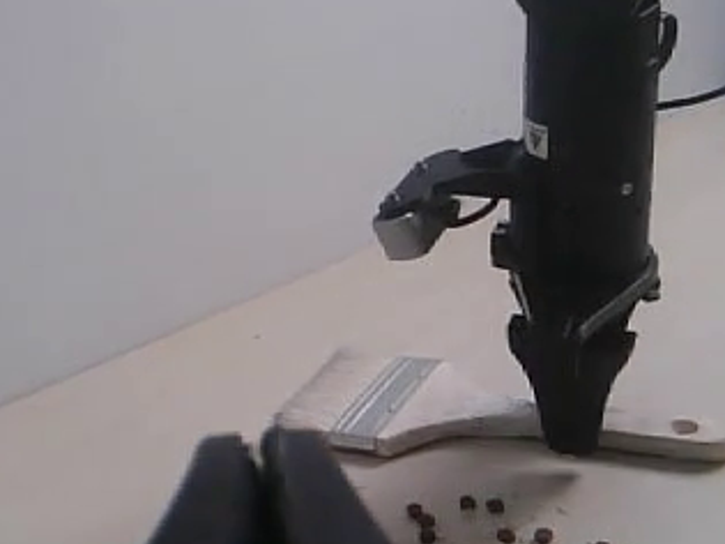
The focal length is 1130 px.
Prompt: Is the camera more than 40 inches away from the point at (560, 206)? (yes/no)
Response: No

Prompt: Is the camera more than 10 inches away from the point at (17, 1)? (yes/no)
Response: Yes

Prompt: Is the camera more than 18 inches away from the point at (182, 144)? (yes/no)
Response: Yes

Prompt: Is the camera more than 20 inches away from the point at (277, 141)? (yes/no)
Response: Yes

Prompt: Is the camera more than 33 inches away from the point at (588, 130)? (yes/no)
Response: No

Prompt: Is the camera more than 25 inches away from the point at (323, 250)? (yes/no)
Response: Yes

